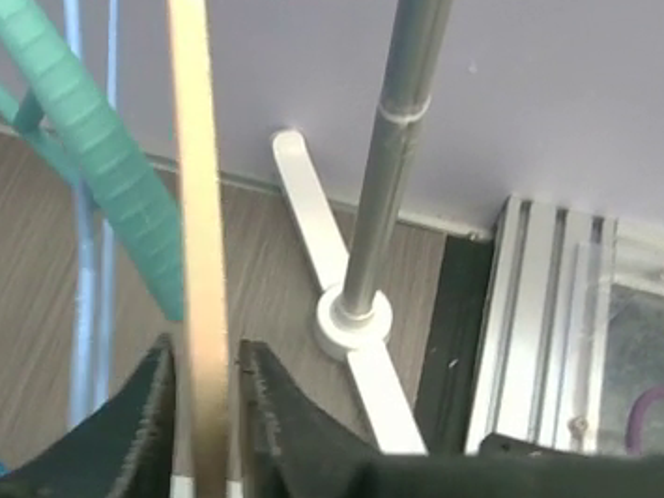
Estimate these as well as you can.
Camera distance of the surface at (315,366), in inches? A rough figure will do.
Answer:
22 in
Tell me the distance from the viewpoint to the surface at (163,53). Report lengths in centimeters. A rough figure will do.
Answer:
59 cm
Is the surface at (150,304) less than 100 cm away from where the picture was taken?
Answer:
yes
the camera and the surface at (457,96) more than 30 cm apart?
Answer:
yes
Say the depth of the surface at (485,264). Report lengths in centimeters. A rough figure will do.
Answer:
64 cm
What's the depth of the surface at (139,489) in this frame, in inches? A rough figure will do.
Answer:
3 in
